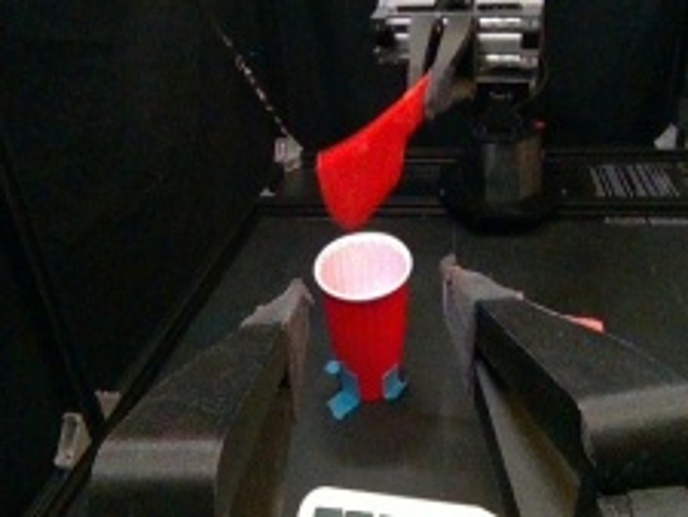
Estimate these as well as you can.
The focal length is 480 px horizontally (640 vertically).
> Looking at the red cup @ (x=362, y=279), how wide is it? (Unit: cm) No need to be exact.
Around 8 centimetres
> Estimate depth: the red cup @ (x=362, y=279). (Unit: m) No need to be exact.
Around 0.54 metres
